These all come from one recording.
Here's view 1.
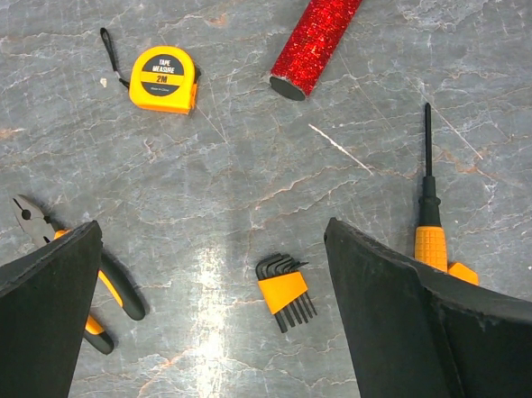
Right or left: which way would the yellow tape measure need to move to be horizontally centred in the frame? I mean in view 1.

right

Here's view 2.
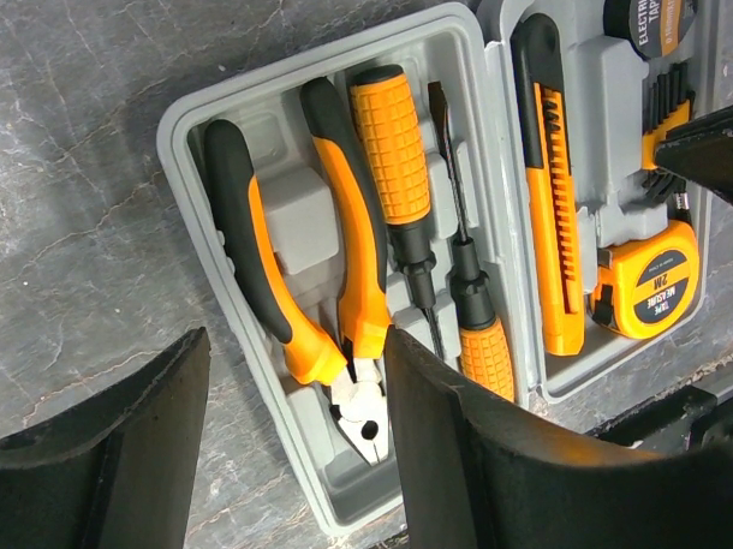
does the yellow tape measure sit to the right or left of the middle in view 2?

right

